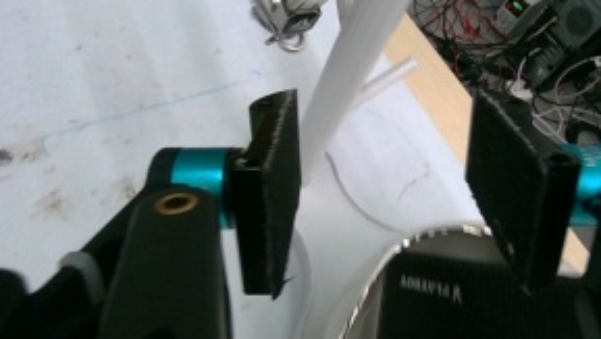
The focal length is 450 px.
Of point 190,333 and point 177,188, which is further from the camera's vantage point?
point 177,188

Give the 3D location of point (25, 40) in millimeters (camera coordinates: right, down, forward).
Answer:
(-178, -85, 311)

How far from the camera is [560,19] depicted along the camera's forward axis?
3.989 feet

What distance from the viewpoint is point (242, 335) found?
0.830 feet

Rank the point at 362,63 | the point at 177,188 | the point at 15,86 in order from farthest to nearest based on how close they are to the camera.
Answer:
the point at 15,86
the point at 362,63
the point at 177,188

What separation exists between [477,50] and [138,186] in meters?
1.343

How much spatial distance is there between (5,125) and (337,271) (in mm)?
212

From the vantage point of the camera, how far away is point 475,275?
0.185 metres

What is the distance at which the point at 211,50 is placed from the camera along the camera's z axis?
34.2 centimetres

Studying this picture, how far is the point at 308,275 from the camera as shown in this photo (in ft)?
0.882

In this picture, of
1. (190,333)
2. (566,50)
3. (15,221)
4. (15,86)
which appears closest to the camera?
(190,333)

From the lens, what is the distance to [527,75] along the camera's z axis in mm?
1366

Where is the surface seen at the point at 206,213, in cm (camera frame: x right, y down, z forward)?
(-1.4, 0.7, 7.4)

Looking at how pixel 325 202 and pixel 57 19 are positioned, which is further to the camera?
pixel 57 19

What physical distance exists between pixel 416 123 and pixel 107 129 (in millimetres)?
221

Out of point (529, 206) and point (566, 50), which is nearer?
point (529, 206)

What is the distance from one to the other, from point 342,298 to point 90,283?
0.202 m

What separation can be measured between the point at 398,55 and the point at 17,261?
0.314 m

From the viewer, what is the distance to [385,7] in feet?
0.539

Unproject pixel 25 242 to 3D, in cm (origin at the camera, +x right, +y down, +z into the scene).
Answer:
(-14.2, 3.8, 25.3)

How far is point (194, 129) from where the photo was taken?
307 mm

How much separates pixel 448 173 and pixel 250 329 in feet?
0.595

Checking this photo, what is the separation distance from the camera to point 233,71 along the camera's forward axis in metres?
0.338
